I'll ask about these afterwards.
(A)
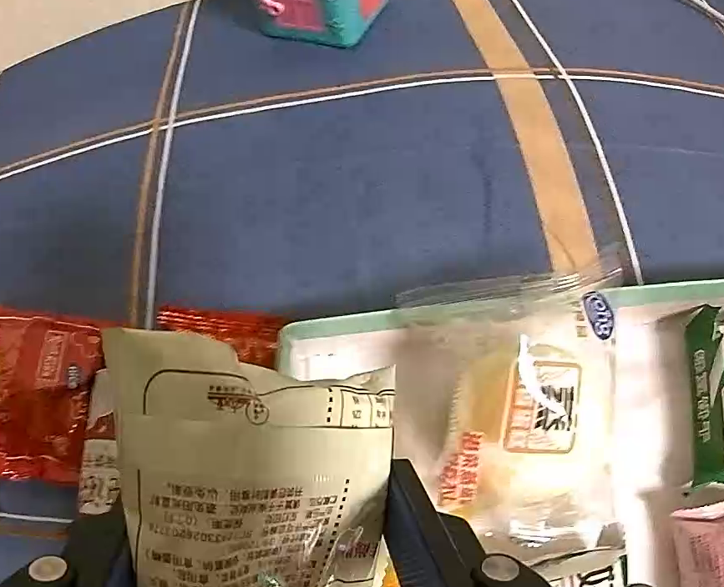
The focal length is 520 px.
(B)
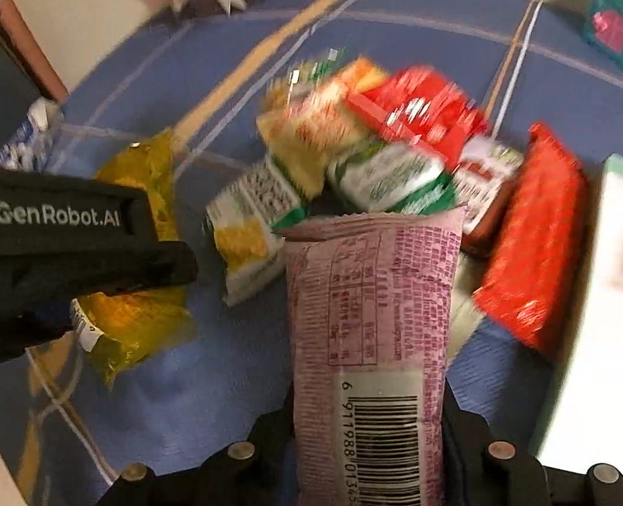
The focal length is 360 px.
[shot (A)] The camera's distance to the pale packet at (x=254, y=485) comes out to 82 mm.
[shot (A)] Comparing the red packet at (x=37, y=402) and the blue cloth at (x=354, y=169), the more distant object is the blue cloth.
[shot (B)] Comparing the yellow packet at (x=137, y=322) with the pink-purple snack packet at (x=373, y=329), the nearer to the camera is the pink-purple snack packet.
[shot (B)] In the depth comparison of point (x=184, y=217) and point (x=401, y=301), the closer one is point (x=401, y=301).
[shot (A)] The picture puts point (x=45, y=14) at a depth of 327 mm.
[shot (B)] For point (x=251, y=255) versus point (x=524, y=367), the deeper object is point (x=251, y=255).
